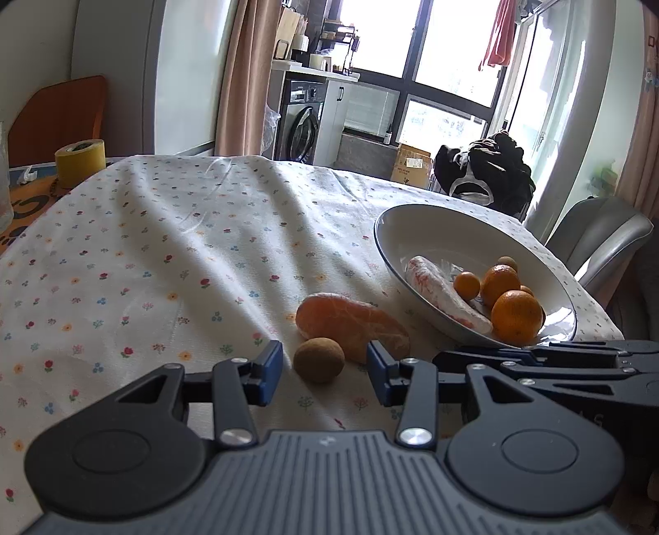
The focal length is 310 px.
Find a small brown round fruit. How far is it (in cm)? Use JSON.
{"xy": [319, 360], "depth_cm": 15.8}
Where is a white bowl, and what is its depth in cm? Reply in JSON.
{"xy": [395, 222], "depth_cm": 27.1}
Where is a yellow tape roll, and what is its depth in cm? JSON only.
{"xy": [80, 161], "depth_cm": 28.8}
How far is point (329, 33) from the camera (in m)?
2.072
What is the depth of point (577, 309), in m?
0.287
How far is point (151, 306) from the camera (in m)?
0.178
